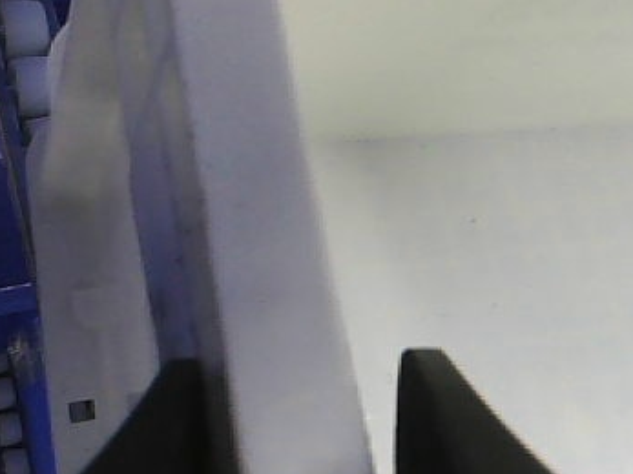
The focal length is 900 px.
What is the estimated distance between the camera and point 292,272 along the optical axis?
10.4 centimetres

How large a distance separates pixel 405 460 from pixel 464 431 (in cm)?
1.8

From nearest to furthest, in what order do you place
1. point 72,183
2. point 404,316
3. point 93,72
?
1. point 93,72
2. point 72,183
3. point 404,316

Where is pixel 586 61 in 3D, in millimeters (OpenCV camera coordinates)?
(100, -65, 333)

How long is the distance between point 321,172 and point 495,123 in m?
0.080

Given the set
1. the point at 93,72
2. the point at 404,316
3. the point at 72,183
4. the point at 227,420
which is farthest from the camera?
the point at 404,316

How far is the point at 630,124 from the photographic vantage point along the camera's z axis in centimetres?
41.2

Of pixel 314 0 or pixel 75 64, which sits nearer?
pixel 75 64

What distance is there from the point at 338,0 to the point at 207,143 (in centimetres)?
16.1

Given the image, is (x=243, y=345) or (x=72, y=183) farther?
(x=72, y=183)

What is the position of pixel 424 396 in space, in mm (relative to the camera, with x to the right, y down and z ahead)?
(12, 18, 105)

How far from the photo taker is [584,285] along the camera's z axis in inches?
14.84

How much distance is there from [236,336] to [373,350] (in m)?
0.242

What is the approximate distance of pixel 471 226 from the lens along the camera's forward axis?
36.7 cm

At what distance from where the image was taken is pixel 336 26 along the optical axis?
0.269 m

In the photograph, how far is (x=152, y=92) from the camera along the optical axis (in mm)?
119

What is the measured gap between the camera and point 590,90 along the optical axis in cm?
36.3

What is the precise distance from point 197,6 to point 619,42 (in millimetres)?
251

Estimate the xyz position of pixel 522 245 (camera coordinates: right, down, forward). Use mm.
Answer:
(85, 3, 372)

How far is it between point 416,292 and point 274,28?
9.71 inches

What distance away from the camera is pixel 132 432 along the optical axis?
0.095 metres

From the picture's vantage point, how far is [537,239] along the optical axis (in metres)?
0.375

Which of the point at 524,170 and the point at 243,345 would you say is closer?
the point at 243,345
